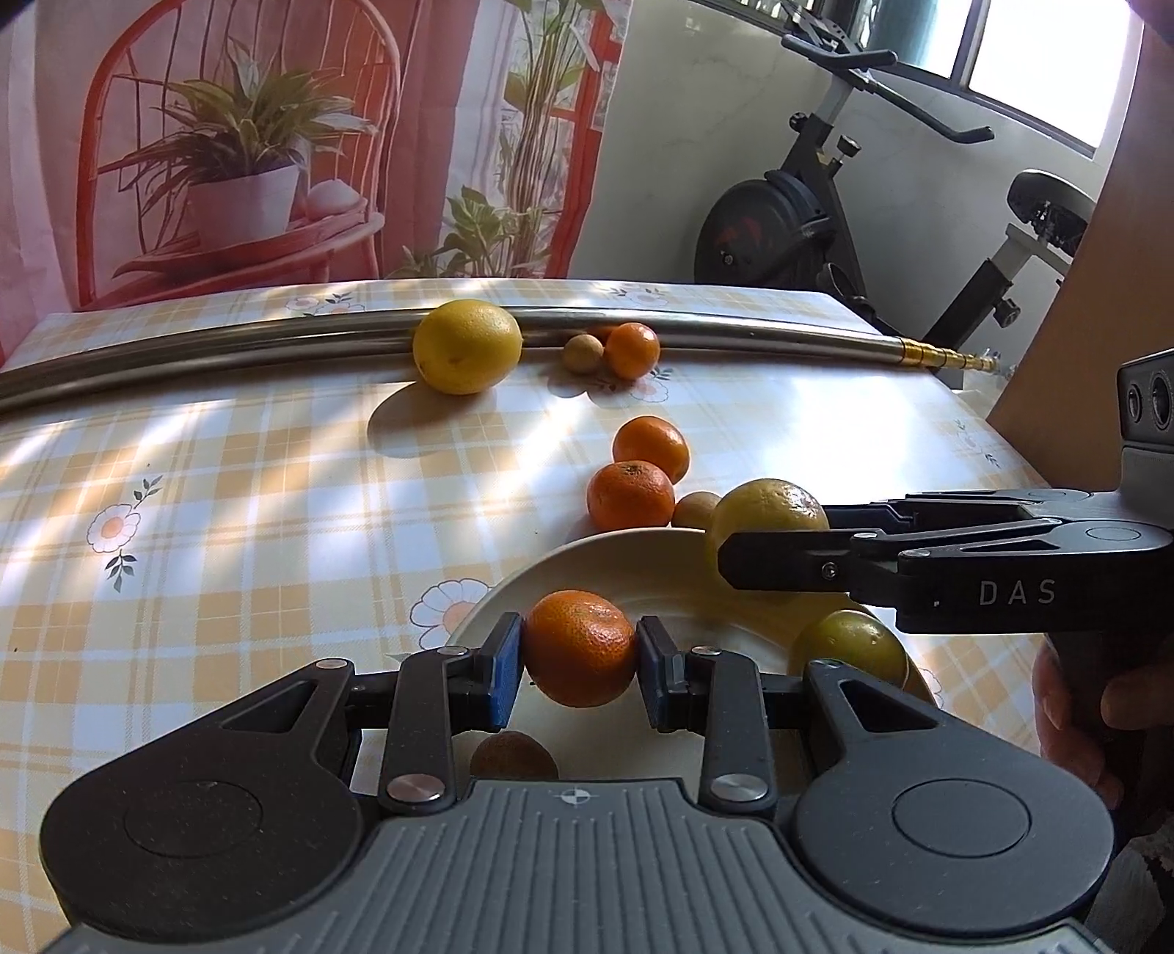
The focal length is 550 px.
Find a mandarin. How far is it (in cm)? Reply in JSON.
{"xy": [577, 641], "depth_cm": 13.4}
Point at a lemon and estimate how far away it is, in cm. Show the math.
Location: (467, 346)
Edges: (412, 347), (521, 347)
Size in pixels = 521 - 412 = 109 px
Real size: about 5.8 cm
Distance = focal length * real size / size in pixels = 550 * 5.8 / 109 = 29.3 cm
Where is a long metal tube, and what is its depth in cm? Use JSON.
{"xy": [368, 332], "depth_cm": 29.9}
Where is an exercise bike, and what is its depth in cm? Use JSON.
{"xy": [776, 230], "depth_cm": 110.0}
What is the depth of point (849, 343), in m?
0.444
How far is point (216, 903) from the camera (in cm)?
3.3
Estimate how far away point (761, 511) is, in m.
0.170
